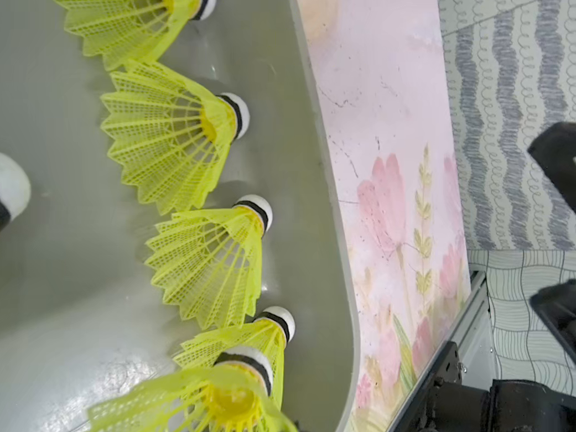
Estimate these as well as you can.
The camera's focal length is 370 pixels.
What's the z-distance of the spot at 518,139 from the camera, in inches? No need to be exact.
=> 24
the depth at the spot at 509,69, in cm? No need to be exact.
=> 59
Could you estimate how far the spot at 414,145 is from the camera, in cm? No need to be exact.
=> 47
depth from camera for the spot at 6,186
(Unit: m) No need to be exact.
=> 0.13
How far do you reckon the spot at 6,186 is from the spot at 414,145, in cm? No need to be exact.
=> 43
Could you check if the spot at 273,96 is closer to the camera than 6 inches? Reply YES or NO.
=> NO
